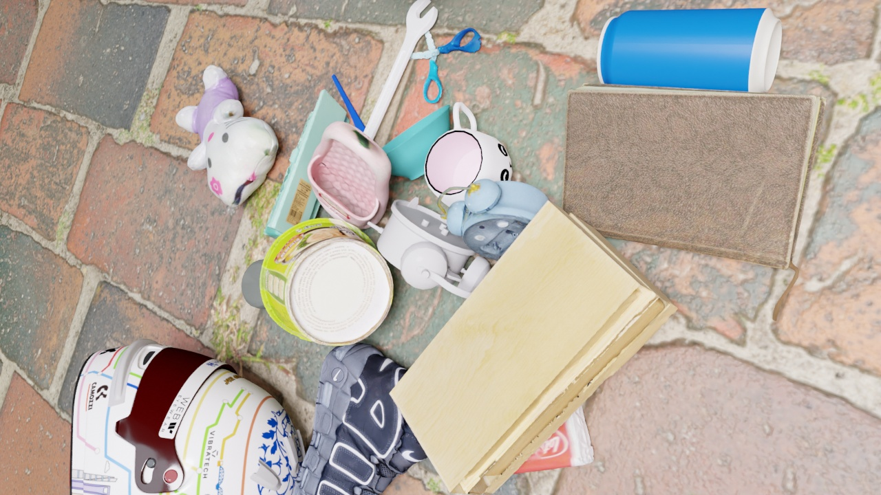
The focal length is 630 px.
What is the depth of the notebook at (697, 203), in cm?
57.7
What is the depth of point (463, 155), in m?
0.658
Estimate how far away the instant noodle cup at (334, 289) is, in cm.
70.8
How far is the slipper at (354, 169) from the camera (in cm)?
71.4
